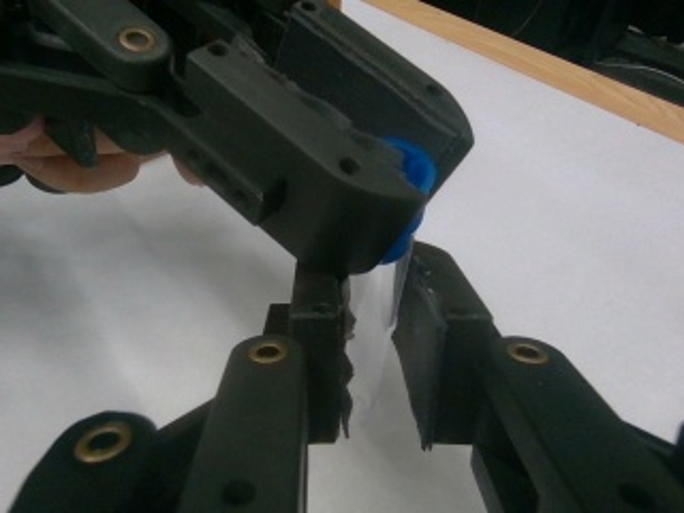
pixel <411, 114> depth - 87 millimeters.
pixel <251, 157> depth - 78 millimeters.
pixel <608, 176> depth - 337 millimeters.
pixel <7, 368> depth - 224 millimeters.
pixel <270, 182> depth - 77 millimeters.
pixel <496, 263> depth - 280 millimeters.
